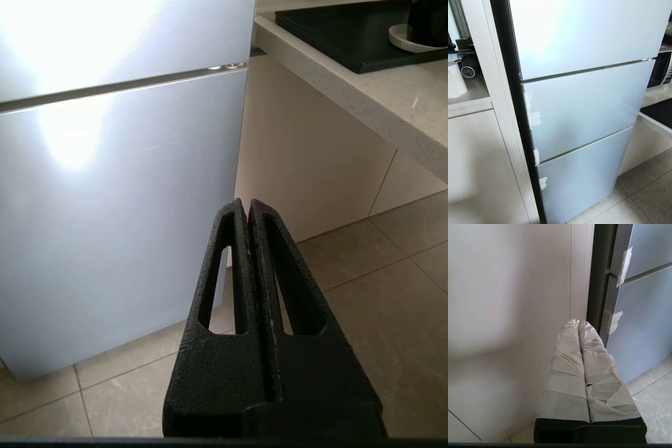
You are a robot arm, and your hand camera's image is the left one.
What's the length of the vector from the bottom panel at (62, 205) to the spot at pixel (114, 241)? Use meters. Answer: 0.158 m.
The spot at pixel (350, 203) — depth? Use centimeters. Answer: 138.3 cm.
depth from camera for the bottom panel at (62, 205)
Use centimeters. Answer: 74.9 cm.
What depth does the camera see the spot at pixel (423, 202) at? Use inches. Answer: 67.9 in.
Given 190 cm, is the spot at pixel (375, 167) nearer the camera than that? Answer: Yep.
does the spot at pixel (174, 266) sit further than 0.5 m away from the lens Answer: Yep.
